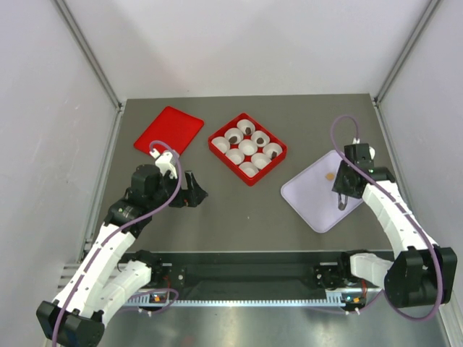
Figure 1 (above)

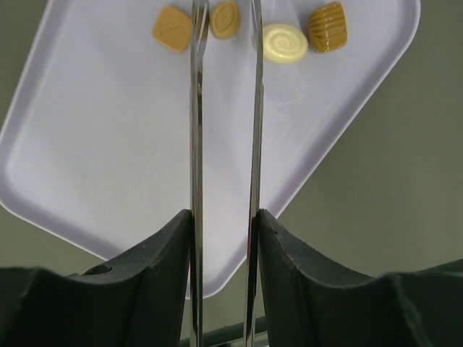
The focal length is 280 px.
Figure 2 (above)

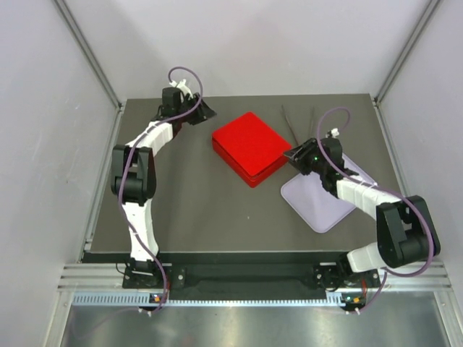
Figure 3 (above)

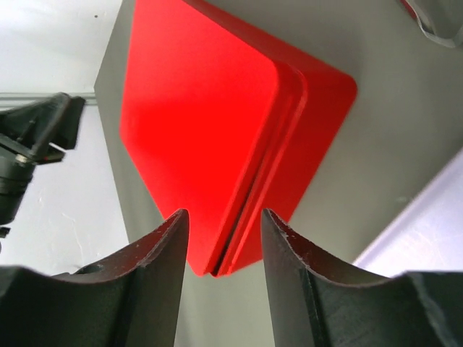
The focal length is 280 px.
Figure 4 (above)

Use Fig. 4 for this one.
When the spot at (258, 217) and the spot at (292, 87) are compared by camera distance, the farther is the spot at (258, 217).
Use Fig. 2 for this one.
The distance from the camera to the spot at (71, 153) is twenty-three centimetres.
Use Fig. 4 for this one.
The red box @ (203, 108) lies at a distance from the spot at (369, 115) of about twelve centimetres.
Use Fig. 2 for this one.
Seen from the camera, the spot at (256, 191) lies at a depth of twenty-four centimetres.
